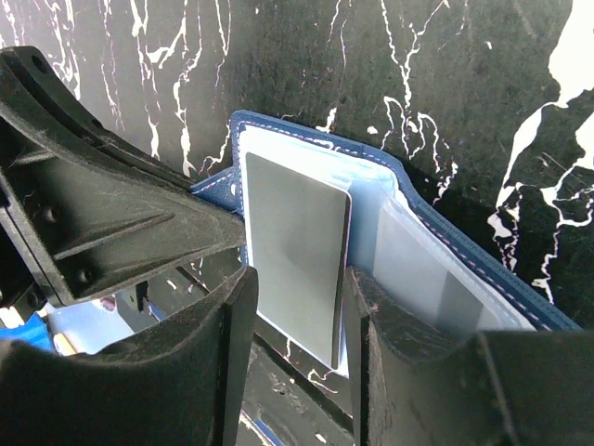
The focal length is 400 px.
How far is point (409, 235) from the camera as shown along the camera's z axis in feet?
0.40

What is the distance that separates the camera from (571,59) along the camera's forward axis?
9.2 cm

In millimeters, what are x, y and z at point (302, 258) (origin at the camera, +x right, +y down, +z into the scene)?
(2, 14, 160)

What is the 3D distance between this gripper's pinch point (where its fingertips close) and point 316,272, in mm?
10

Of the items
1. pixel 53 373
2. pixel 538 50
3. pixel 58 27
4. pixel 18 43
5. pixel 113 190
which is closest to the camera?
pixel 53 373

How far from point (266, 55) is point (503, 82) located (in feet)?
0.30

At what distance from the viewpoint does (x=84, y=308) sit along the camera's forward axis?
501 millimetres

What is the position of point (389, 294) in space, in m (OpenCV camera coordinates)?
(0.031, 0.024, 0.133)

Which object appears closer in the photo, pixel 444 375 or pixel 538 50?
pixel 444 375

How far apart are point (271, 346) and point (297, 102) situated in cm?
13.8

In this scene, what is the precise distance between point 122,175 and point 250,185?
5.1 centimetres

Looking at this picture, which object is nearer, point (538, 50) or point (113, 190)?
point (538, 50)

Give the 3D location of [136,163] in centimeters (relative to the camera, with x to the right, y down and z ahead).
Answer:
(-7.0, -2.6, 18.2)

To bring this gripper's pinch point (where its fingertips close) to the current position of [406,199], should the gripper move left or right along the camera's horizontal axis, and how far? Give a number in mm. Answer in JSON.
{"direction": "right", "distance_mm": 33}

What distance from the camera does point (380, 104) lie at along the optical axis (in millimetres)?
132

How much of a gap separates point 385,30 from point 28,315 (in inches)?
6.54

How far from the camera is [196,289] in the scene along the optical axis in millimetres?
277

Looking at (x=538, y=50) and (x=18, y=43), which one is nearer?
(x=538, y=50)

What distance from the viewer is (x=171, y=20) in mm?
196

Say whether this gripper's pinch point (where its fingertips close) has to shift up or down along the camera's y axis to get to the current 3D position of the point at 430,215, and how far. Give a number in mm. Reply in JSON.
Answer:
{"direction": "up", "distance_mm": 22}

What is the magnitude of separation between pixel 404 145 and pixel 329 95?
3.4 centimetres

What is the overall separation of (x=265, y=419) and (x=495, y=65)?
246 millimetres

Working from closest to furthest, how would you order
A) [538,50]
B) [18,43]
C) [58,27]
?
1. [538,50]
2. [58,27]
3. [18,43]

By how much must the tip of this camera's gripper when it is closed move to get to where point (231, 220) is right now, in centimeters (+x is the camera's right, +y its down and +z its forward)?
(-3.0, -2.0, 3.5)

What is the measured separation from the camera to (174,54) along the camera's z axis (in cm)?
20.3

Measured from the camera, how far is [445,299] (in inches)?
4.61

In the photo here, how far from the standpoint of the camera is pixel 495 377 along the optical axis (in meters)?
0.03
